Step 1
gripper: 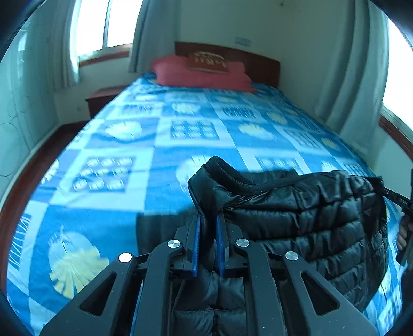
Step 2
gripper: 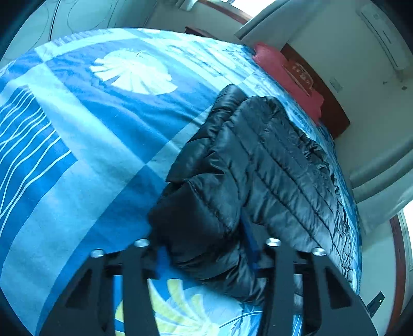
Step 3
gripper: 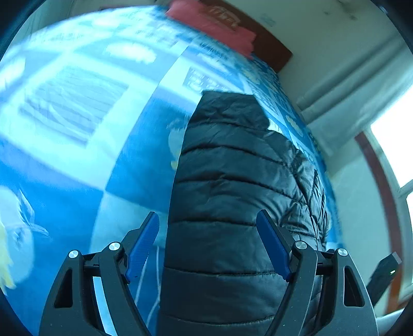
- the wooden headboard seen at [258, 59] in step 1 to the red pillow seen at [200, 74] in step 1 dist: 81.4 cm
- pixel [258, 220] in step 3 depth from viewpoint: 10.5 cm
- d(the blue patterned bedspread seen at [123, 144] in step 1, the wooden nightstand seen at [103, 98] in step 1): 121.8 cm
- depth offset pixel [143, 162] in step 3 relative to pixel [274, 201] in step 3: 3.8 cm
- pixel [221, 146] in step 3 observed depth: 17.9 cm
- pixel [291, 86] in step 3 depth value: 115.1 cm
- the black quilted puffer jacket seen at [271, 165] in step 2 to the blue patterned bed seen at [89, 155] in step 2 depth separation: 6.4 cm
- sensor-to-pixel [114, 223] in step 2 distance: 9.5 cm
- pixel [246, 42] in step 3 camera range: 98.9 cm
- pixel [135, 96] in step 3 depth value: 22.4 cm
